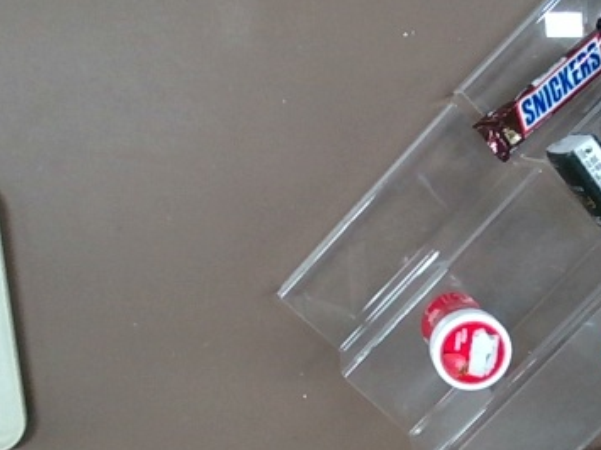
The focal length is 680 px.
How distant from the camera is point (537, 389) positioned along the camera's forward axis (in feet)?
1.71

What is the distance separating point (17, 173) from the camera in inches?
24.20

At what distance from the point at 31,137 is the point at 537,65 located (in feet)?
1.43

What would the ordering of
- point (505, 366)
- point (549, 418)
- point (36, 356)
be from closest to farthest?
point (505, 366), point (549, 418), point (36, 356)

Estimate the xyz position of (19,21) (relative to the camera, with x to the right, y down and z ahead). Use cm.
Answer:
(-23.3, -17.0, 60.0)

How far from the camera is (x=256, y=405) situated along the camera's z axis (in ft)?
2.02

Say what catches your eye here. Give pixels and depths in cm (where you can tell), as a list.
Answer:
- red-lidded (466, 342): 39.7 cm
- clear acrylic steps (520, 225)

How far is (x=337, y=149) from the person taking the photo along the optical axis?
584mm

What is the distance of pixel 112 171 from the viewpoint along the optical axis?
0.61 metres

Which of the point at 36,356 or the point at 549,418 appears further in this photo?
the point at 36,356

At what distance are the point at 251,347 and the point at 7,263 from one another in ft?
0.75

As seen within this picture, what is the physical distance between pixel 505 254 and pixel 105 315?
36.1 centimetres

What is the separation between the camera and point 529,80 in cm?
55.3

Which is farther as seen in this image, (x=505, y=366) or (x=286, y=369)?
(x=286, y=369)

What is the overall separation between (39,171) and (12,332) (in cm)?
14.8

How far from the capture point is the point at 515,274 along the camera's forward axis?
57.9 centimetres

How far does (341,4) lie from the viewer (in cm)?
57.1

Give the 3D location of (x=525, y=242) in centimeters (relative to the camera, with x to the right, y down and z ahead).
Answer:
(19.7, 1.5, 57.5)
